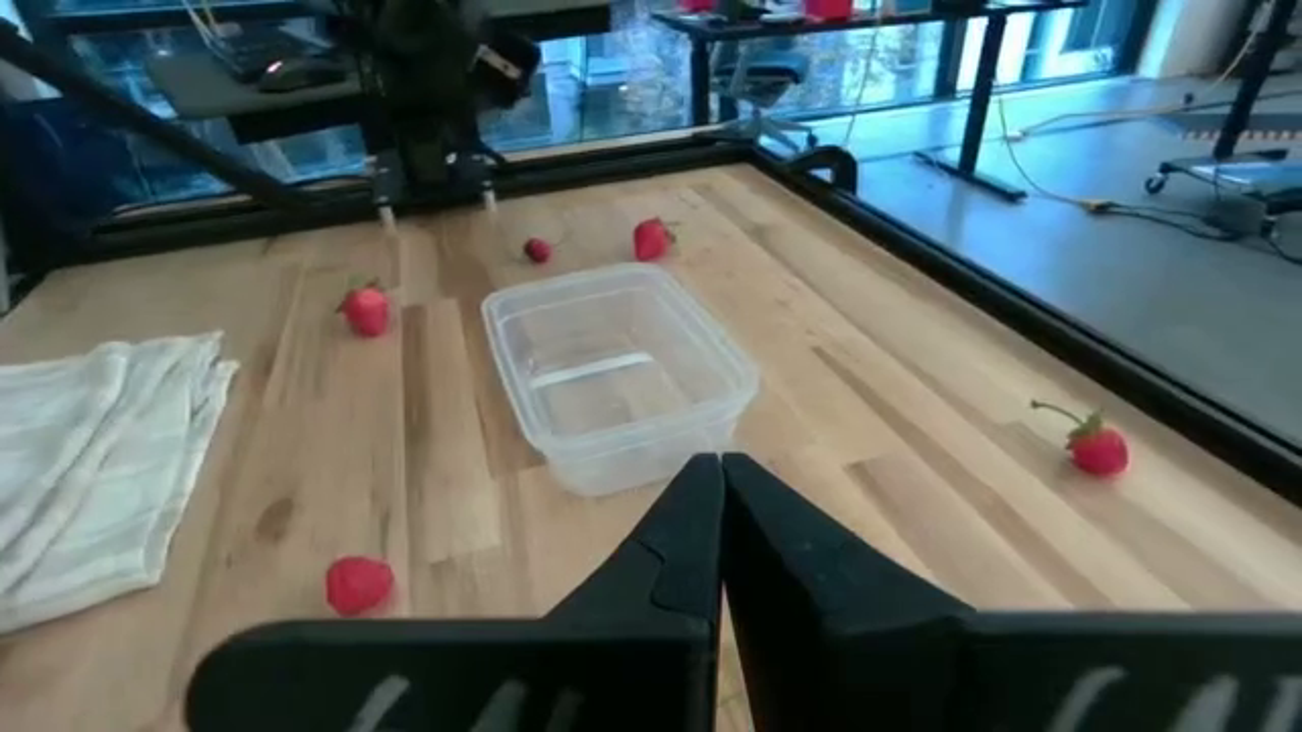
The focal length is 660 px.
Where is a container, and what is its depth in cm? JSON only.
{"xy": [631, 379], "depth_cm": 43.3}
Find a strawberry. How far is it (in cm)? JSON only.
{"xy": [359, 576], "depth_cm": 28.6}
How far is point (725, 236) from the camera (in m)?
0.623
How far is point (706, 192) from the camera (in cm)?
73.1
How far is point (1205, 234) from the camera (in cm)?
262.3
